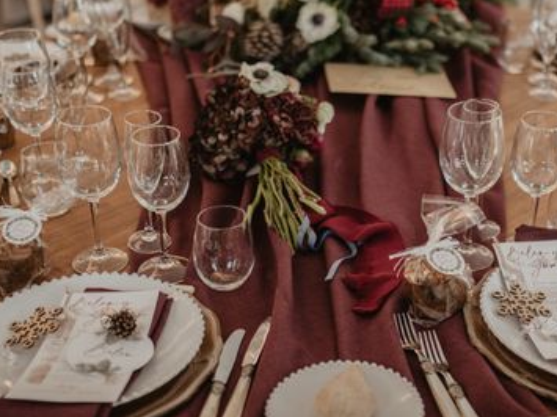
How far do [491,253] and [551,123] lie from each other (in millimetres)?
249

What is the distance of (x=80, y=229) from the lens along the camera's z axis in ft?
4.74

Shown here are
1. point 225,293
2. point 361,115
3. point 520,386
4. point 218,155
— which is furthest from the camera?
point 361,115

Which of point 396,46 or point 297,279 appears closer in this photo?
point 297,279

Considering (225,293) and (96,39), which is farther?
(96,39)

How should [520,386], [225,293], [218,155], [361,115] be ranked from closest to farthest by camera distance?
[520,386] < [225,293] < [218,155] < [361,115]

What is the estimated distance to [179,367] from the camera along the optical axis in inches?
42.3

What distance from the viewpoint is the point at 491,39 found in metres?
1.98

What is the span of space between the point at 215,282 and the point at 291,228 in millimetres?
161

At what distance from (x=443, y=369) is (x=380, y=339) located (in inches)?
3.6

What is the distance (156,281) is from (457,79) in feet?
3.17

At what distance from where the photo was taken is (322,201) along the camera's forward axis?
143 centimetres

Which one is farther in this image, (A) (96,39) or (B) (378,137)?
(A) (96,39)

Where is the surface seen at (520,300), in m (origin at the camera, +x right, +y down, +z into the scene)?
(0.33, 0.13, 1.16)

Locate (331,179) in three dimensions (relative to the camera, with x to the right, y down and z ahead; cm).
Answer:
(9, -5, 154)

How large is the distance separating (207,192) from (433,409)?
61 cm

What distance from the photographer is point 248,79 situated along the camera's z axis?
4.99 ft

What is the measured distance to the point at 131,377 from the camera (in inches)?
41.8

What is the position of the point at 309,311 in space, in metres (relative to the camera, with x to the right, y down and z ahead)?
(0.04, 0.15, 1.23)

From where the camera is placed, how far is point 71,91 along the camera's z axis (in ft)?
5.98

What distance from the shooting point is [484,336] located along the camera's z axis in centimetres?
114

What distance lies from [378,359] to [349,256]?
241 millimetres

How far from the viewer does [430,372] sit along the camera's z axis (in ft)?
3.57
